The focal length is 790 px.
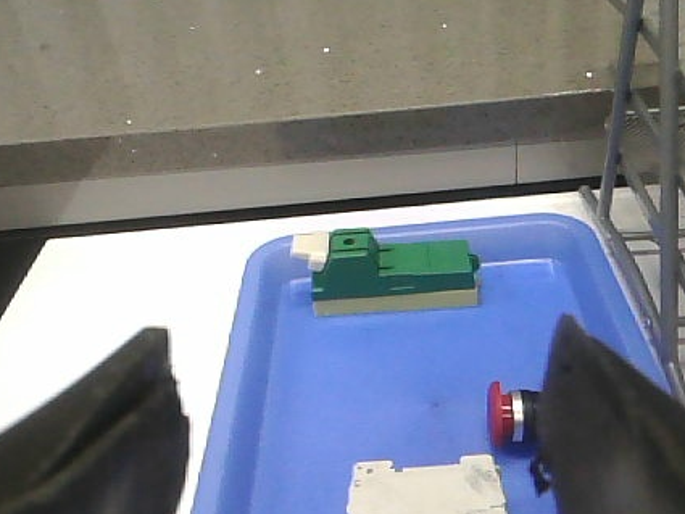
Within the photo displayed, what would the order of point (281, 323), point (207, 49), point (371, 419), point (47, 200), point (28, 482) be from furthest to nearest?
1. point (207, 49)
2. point (47, 200)
3. point (281, 323)
4. point (371, 419)
5. point (28, 482)

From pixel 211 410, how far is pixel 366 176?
0.257 meters

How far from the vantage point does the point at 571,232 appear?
0.577 metres

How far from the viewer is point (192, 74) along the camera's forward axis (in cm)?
75.3

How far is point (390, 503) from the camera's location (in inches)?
15.62

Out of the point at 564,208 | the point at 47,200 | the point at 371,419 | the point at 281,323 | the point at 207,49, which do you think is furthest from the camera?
the point at 207,49

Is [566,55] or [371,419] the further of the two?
[566,55]

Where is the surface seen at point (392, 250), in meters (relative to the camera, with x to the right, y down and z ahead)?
(0.036, -0.005, 0.575)

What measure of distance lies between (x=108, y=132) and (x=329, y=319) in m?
0.254

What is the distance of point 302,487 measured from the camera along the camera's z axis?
456 millimetres

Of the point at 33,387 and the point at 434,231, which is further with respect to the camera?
the point at 434,231

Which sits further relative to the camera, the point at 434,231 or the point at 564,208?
the point at 564,208

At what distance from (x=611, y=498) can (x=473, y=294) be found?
46.7cm

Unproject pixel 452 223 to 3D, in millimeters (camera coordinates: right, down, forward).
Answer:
(85, -26, 606)

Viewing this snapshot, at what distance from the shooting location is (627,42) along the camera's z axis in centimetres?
48.5

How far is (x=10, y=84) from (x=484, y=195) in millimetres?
476

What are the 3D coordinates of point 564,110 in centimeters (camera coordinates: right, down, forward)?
(18.1, -11.9, 63.1)

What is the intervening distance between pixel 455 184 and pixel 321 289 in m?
0.187

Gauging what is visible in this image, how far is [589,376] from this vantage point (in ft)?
0.336

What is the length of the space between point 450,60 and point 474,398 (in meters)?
0.344

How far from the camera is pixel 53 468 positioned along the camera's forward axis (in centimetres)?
8.2

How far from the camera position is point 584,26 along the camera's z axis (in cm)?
73.9

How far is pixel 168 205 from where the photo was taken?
70.6cm
